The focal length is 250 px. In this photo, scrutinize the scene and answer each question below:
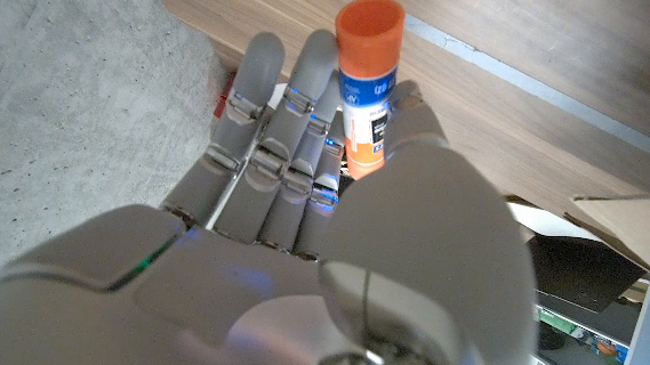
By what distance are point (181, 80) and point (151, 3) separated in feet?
0.59

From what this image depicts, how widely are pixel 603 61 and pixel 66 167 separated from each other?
2.202 feet

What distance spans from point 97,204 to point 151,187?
0.538 ft

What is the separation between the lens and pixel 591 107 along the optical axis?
0.26m

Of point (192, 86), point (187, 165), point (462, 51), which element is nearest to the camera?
point (462, 51)

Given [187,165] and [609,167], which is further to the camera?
[187,165]

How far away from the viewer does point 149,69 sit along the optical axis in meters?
0.48

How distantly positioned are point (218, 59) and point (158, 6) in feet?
0.93

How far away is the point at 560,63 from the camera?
22.7cm

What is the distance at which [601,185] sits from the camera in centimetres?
36.9

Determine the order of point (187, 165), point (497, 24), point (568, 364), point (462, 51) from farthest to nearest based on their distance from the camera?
point (568, 364) > point (187, 165) > point (462, 51) > point (497, 24)

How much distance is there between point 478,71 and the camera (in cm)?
27.4

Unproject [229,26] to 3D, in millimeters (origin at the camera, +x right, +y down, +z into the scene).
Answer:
(-157, -235, 411)

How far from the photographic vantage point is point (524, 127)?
32.5cm

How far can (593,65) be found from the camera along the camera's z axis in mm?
217

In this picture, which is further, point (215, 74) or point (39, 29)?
point (215, 74)

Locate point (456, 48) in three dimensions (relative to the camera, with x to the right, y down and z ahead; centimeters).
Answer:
(13.0, -12.3, 25.9)

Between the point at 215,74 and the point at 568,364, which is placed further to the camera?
the point at 568,364

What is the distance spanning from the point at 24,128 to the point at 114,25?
184 mm

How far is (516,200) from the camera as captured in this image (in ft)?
2.14

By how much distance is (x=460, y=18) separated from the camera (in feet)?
0.75

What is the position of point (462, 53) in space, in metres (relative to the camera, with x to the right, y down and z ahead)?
(0.137, -0.120, 0.261)

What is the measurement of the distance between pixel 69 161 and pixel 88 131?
53 mm
